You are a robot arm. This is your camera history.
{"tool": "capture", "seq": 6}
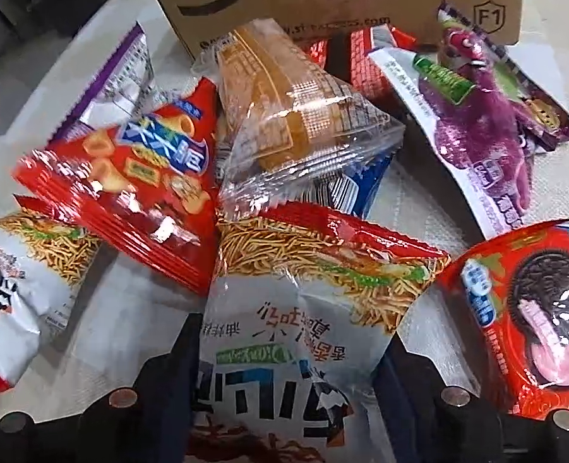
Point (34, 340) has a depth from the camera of 14.7 cm.
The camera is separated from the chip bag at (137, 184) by 13.7 cm.
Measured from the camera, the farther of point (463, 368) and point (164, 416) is point (463, 368).
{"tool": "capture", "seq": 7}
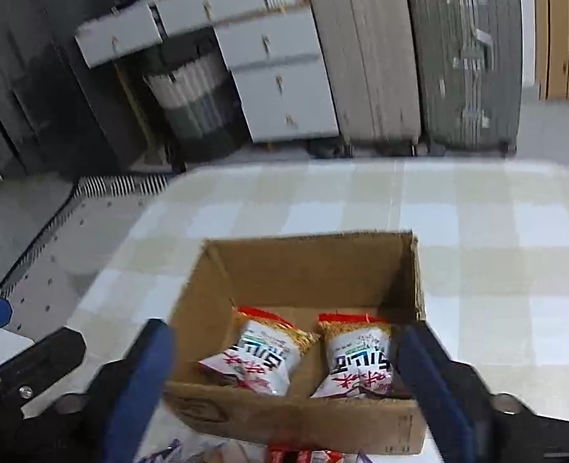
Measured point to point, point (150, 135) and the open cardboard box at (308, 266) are 160.6 cm apart.
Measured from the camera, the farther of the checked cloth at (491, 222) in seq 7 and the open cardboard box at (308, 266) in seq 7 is the checked cloth.
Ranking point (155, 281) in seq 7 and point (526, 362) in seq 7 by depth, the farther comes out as point (155, 281) in seq 7.
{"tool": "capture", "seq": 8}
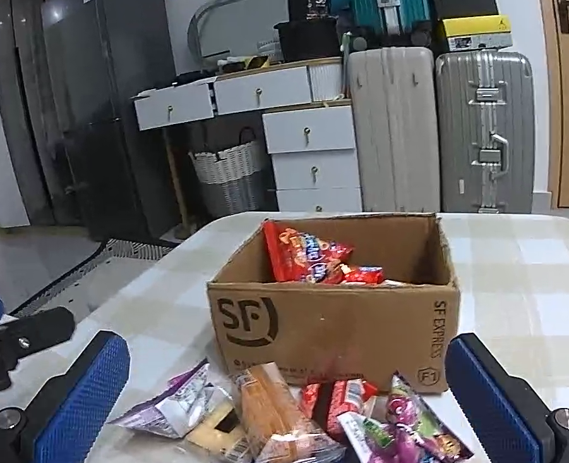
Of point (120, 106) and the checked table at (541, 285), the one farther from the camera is point (120, 106).
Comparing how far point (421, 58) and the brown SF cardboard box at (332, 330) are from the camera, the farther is point (421, 58).
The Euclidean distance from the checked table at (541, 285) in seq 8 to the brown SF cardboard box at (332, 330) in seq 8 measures 29.5 cm.
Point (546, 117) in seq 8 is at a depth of 144.9 cm.
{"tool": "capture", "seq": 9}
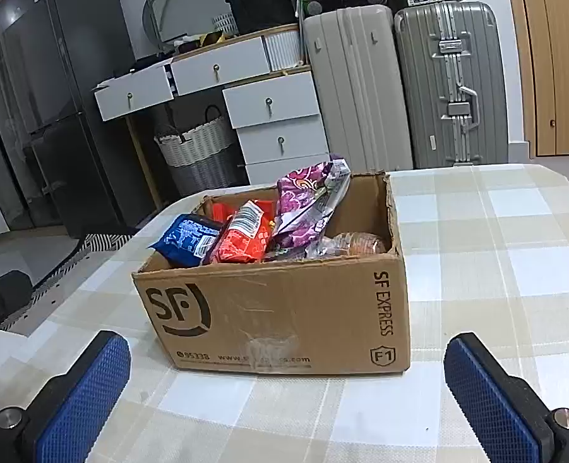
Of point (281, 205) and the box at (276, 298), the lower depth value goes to the box at (276, 298).
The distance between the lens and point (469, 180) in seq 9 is 53.1 cm.
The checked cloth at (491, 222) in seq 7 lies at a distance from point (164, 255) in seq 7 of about 43.7 cm.
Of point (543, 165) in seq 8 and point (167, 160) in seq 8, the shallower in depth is point (543, 165) in seq 8.
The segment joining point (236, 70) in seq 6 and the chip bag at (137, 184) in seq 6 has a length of 5.7 cm.
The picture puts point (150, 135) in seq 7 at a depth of 173.3 cm.
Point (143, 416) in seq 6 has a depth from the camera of 7.3 cm.
